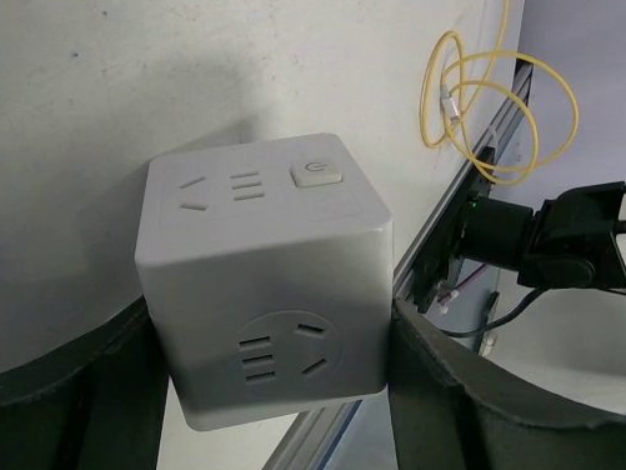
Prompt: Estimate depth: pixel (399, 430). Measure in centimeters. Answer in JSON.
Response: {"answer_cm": 12.5}

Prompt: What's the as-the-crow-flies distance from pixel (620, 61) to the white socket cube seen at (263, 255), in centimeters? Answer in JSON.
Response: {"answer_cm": 63.8}

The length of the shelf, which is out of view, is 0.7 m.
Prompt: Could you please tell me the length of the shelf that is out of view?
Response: 0.7 m

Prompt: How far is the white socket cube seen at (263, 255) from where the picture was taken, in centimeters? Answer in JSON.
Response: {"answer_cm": 10.7}

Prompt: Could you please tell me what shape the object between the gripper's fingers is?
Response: A cube with rounded edges

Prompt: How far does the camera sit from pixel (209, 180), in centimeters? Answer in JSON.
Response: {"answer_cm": 13.3}

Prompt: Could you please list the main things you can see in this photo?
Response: A white power socket cube, dark gripper fingers, a yellow cable, a black device with a dark cord, and a pale tabletop with a metal edge are in view.

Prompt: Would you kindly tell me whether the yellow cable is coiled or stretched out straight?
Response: Loosely coiled

